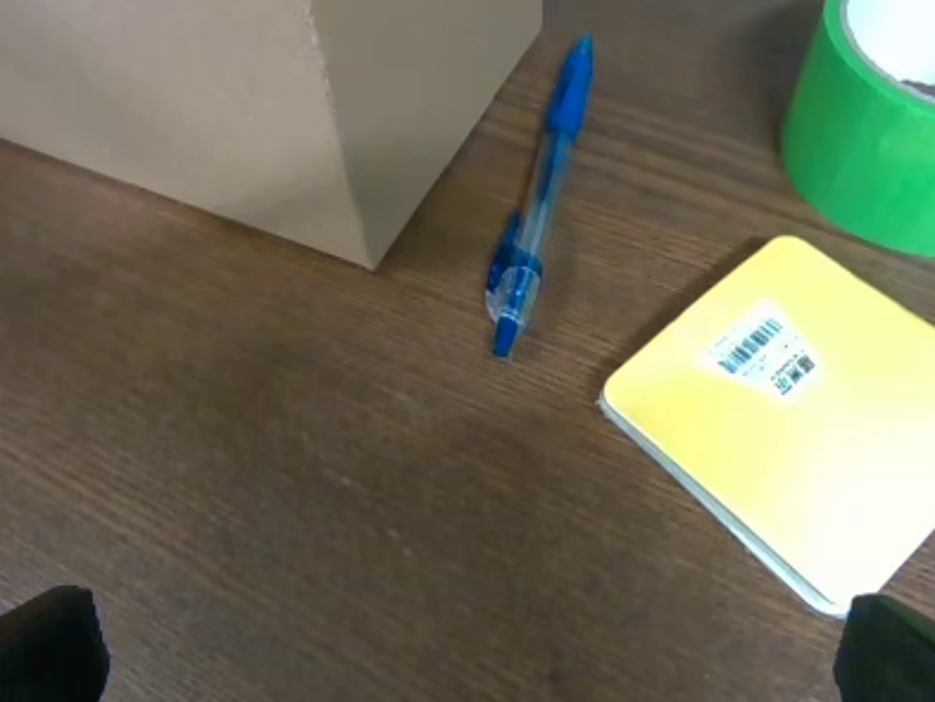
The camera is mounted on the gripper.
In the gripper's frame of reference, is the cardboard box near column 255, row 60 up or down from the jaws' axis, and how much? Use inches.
You'd move 2 inches up.
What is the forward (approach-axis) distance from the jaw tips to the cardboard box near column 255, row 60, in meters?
0.13 meters from the fingertips.
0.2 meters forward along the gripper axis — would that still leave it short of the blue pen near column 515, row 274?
No.
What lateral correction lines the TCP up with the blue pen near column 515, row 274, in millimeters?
Probably 11 millimeters right.
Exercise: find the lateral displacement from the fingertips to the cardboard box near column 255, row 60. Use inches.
Estimate: 2 inches left.
